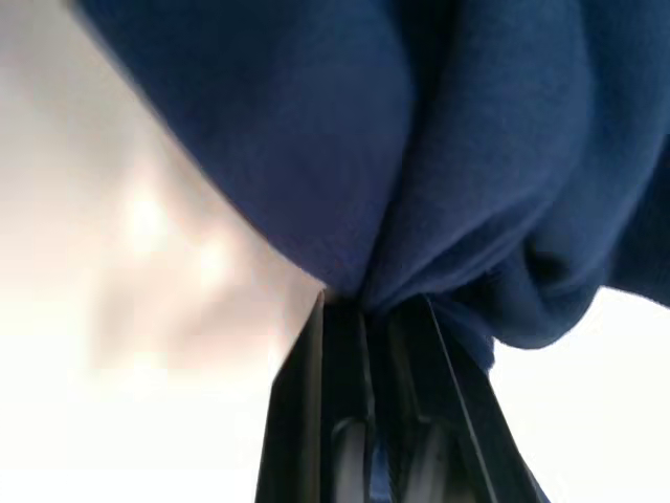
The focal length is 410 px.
How far is point [405, 198] from me, looking through this camera? Roughly is fine.
Roughly 0.07m.
From the camera, how far is point [416, 479]? Roughly is fine.
Roughly 0.06m.
what depth is point [437, 161] at
Roughly is fine.
Roughly 0.06m.
Tell me the distance from the camera to point [397, 282]. Roughly is fine.
Roughly 0.07m.
